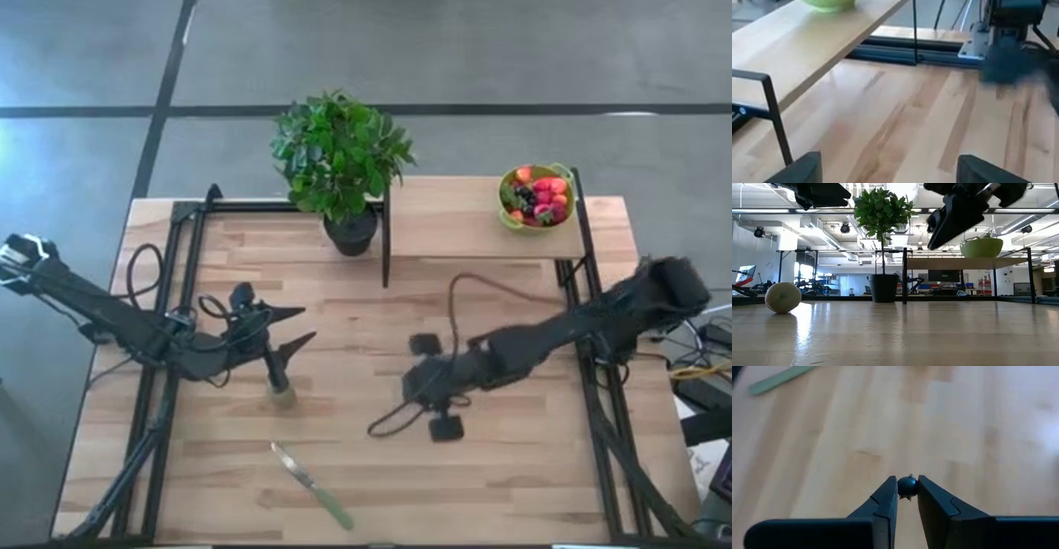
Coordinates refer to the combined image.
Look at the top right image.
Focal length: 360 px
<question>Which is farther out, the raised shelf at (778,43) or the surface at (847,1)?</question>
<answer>surface at (847,1)</answer>
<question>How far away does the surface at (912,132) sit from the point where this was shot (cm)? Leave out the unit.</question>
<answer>51.8</answer>
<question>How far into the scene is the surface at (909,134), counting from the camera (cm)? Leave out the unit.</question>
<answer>51.6</answer>
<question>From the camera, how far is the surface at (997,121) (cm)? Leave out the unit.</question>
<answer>53.3</answer>
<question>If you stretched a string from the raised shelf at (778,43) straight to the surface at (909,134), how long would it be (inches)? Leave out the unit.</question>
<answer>8.7</answer>
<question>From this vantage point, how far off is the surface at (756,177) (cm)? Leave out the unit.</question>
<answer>45.0</answer>
